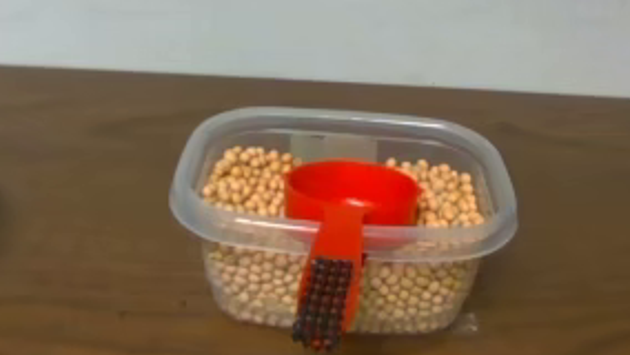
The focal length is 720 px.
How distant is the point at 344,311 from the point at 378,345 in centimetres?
10.7

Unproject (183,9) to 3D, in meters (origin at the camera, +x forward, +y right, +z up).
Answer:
(0.589, -0.106, 0.135)

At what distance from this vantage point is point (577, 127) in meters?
0.569

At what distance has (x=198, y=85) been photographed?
0.598 m

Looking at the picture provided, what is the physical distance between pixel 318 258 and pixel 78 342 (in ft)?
0.477

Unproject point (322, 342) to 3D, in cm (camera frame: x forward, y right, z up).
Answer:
(24.2, 0.3, -5.6)

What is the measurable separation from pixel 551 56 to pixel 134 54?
353mm

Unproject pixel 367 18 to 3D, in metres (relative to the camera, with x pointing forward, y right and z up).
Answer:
(0.597, 0.044, 0.131)

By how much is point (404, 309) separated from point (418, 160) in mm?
94

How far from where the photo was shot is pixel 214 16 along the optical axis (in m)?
0.593

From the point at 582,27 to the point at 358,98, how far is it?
200 mm

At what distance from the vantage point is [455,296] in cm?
33.4

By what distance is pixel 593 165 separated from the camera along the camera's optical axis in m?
0.514

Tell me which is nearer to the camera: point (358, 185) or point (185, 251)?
point (358, 185)

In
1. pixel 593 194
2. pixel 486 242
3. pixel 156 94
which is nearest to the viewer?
pixel 486 242

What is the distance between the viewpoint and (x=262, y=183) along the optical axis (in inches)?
14.31

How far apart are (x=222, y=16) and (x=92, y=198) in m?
0.215

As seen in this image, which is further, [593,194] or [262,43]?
[262,43]

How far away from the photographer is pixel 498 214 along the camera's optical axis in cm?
31.6

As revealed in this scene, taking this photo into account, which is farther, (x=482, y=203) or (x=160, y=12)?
(x=160, y=12)

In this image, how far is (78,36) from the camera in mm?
597

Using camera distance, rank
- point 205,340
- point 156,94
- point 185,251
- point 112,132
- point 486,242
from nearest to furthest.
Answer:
1. point 486,242
2. point 205,340
3. point 185,251
4. point 112,132
5. point 156,94

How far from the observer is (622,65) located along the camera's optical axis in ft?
2.031
